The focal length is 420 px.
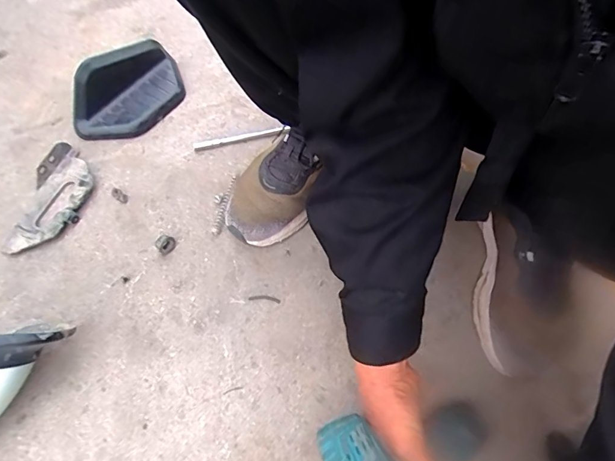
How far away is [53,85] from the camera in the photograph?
0.678 meters

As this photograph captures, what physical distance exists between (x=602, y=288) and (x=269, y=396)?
422 mm

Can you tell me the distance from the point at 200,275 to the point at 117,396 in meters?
0.170

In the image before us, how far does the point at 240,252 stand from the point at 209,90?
0.987 feet

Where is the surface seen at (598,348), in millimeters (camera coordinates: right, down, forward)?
(347, 141, 519)

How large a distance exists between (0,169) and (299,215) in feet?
1.454

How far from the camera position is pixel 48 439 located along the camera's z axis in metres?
0.456

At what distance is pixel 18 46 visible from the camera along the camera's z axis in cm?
71.7

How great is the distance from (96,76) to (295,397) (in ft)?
1.707

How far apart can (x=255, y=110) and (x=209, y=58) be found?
0.502 ft

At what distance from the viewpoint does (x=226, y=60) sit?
0.388m

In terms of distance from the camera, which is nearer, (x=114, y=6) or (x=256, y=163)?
(x=256, y=163)

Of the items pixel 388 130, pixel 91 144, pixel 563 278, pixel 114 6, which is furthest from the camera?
pixel 114 6

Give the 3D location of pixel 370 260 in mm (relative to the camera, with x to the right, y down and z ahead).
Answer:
(52, 25, 356)

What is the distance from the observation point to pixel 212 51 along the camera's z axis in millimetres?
729

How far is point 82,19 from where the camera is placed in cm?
76.0

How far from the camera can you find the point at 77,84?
0.581m

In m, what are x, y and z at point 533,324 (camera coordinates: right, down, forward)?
(0.266, 0.112, 0.511)

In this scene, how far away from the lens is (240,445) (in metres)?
0.466

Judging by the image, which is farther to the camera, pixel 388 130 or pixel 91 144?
pixel 91 144

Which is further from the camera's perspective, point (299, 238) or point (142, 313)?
point (299, 238)

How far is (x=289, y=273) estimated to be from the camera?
0.558 m

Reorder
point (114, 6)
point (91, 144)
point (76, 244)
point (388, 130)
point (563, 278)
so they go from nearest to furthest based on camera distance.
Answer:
point (388, 130)
point (563, 278)
point (76, 244)
point (91, 144)
point (114, 6)
